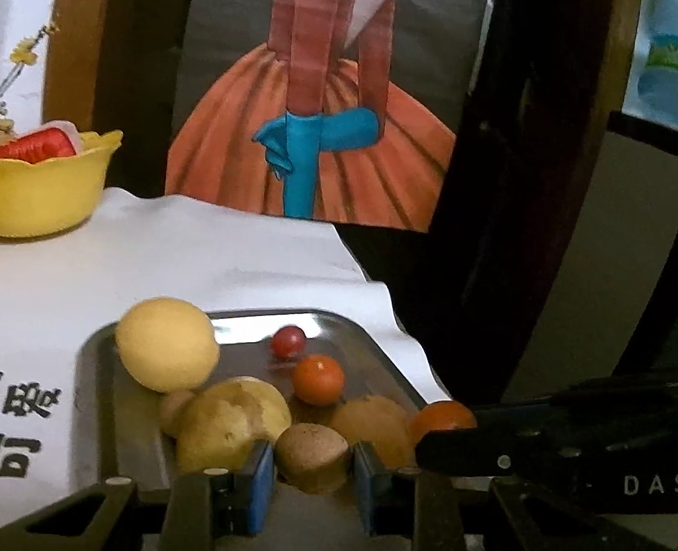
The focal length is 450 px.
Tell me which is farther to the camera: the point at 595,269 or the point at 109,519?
the point at 595,269

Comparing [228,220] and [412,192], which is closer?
[228,220]

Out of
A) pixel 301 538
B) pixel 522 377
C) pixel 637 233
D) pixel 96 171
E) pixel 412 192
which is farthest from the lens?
pixel 412 192

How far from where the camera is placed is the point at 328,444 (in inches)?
5.88

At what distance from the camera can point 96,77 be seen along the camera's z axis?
1.705 feet

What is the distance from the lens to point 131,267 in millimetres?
402

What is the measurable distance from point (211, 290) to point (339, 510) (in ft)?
0.801

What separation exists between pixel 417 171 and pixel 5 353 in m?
0.886

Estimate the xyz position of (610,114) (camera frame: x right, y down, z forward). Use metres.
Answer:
(0.506, -0.320, 0.696)

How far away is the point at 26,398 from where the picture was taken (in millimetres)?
218

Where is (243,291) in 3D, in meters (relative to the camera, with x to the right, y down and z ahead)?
(-0.085, 0.013, 0.396)

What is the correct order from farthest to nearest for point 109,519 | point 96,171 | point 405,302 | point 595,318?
point 405,302, point 595,318, point 96,171, point 109,519

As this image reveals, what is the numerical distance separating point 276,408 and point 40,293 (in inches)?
10.50

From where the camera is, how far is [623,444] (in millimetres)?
106

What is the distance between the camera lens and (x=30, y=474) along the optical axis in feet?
0.562

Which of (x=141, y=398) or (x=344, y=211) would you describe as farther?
(x=344, y=211)

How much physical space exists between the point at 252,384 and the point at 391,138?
0.816 m

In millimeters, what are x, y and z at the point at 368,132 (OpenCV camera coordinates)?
(63, -298, 905)

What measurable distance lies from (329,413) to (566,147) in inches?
31.37

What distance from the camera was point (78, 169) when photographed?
396mm

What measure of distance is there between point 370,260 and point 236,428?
0.879 m

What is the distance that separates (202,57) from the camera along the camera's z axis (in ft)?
2.414

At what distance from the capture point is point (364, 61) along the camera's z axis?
0.833 meters
